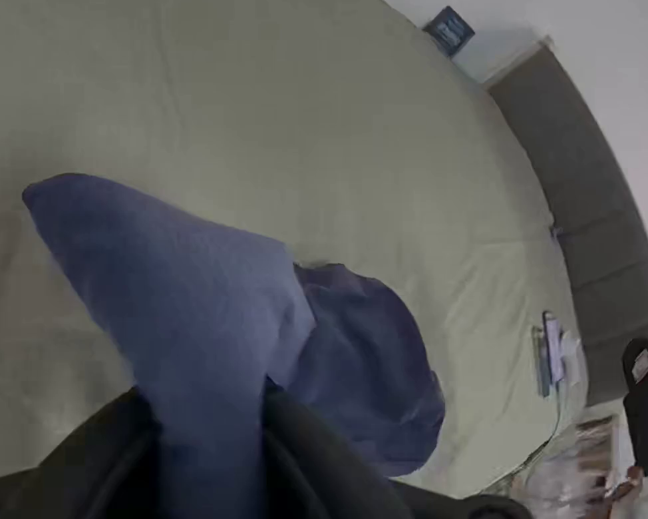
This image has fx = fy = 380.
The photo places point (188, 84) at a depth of 298 mm.
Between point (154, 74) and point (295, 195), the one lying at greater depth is point (295, 195).
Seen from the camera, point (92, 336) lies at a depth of 188 mm.
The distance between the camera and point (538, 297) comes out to 800 mm.
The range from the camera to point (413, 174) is 536 mm.
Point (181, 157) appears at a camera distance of 269 mm.
